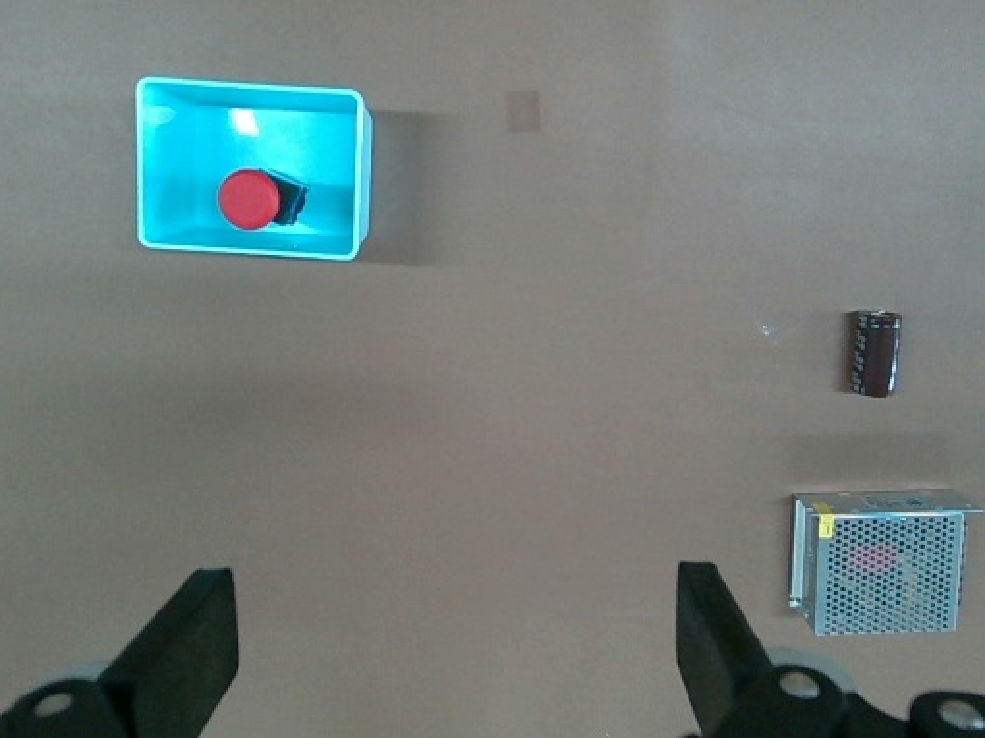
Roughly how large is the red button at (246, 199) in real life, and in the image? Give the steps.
Actual span ≈ 3.8 cm
Endpoints: (219, 199), (279, 199)
Span in pixels = 279 - 219 = 60 px
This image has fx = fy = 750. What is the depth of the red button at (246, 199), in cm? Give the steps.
Distance from the camera = focal length × actual span / span in pixels = 750 × 3.8 / 60 = 47.5 cm
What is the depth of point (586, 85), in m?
0.54
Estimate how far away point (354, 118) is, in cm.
54.1
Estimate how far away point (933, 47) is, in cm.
53.6
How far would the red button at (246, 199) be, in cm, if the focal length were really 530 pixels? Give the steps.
Distance from the camera = focal length × actual span / span in pixels = 530 × 3.8 / 60 = 33.6 cm
